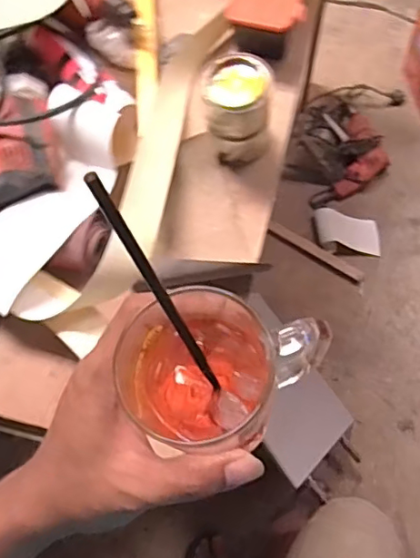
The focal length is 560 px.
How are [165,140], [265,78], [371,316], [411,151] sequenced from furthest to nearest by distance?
1. [411,151]
2. [371,316]
3. [165,140]
4. [265,78]

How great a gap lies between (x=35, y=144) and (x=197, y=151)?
18.8 cm

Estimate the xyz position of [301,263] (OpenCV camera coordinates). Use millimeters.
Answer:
(260, -44, 1583)

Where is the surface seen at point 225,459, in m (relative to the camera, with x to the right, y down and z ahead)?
(0.008, 0.089, 0.276)

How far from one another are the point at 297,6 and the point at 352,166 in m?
1.040

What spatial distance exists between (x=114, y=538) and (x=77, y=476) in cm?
132.9

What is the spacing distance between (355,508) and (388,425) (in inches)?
24.35

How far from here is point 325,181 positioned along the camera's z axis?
1663mm

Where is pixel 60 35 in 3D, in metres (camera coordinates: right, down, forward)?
(-0.195, -0.318, 0.728)

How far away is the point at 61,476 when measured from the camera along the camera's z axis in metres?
0.291

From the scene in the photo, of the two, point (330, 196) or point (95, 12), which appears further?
point (330, 196)

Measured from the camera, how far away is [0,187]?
62.7 centimetres

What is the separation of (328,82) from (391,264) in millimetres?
608

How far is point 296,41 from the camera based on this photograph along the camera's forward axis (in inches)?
27.91

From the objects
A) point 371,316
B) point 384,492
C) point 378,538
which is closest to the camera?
point 378,538

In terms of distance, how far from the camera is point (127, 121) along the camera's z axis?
0.664m

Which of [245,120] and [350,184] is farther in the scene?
[350,184]

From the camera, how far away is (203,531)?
138.1 centimetres

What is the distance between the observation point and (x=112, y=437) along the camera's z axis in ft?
0.944

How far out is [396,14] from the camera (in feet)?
6.297

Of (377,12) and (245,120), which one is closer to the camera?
(245,120)

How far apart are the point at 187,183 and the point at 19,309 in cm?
23.6

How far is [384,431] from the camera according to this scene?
4.740ft
